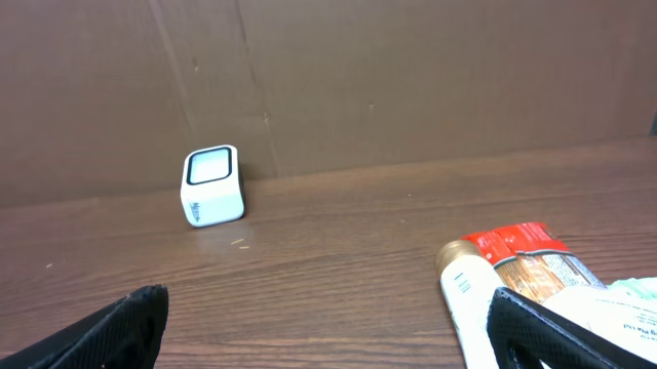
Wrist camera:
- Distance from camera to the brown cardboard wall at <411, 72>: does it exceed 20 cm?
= Yes
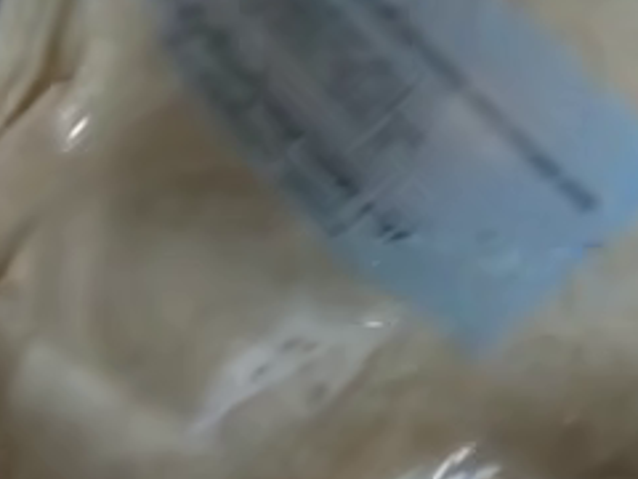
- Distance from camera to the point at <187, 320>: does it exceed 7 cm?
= Yes
